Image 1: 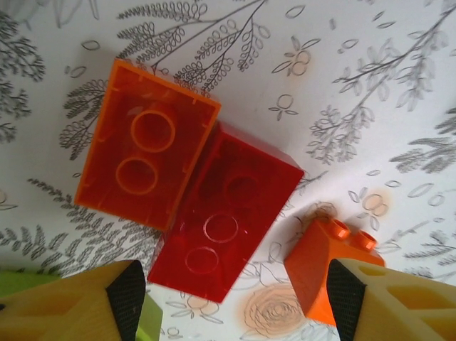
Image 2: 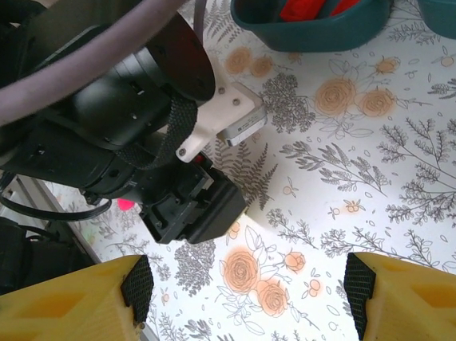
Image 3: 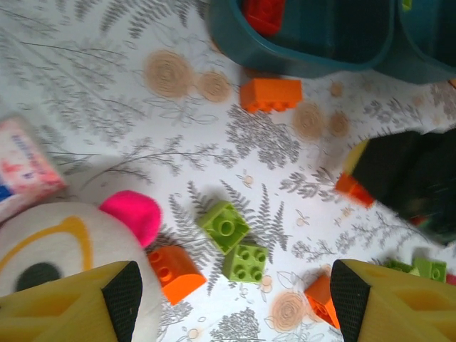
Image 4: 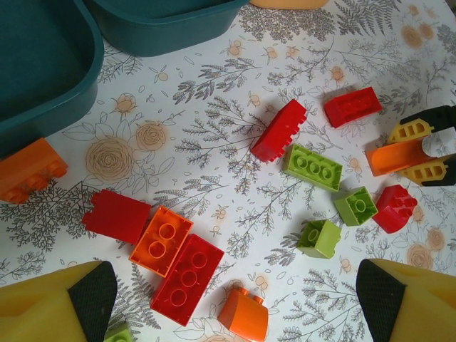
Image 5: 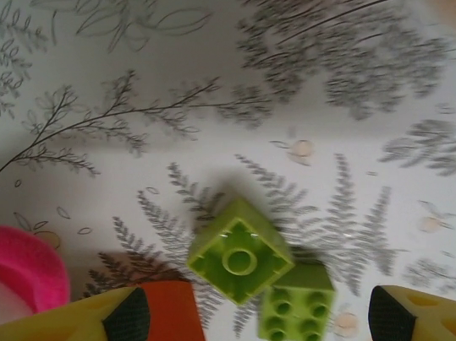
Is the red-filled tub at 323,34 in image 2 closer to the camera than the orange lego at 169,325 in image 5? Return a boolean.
false
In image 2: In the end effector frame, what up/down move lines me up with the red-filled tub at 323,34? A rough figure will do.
up: 5cm
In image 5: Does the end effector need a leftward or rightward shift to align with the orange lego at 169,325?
left
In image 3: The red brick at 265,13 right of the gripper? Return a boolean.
true
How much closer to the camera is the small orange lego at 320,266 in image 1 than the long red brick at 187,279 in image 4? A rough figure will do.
11cm
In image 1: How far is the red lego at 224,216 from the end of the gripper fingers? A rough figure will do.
~2cm
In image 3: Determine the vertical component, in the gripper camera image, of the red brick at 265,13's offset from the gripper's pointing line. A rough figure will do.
up: 9cm
